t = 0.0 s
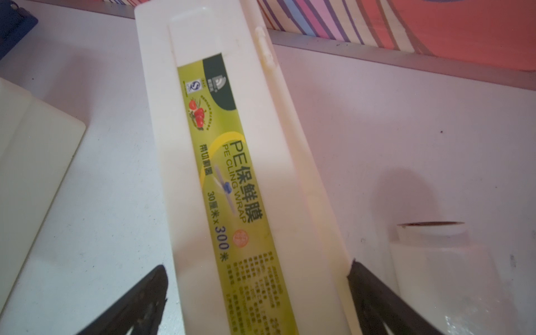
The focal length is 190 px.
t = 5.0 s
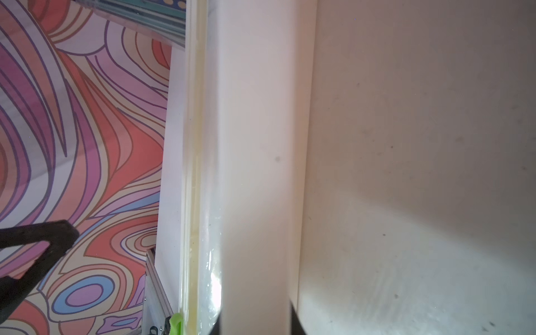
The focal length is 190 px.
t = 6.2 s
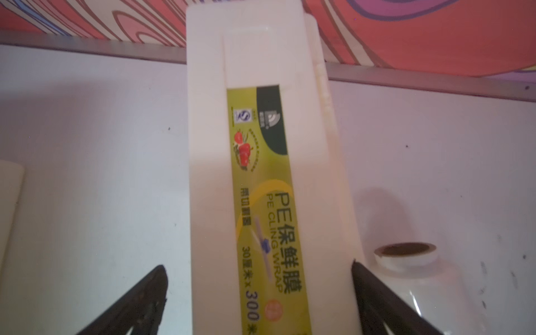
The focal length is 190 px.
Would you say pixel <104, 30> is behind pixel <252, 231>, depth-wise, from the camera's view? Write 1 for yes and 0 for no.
1
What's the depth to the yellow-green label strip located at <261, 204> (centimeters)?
9.1 cm.
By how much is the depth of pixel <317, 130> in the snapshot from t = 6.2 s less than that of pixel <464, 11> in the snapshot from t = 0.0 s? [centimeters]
8.0 cm.
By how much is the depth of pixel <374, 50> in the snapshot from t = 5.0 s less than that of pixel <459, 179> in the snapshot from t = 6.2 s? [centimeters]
5.3 cm.
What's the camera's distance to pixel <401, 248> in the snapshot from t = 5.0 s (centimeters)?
12.0 cm.
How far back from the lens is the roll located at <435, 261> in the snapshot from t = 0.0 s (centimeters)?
12.2 cm.
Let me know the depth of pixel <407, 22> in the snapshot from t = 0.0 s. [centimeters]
20.1 cm.
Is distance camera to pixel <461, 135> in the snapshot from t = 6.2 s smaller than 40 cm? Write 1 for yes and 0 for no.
1
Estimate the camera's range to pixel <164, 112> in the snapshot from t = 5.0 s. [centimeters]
47.8 cm.
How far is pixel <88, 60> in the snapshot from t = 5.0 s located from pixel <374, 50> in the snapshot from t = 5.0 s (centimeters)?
50.3 cm.
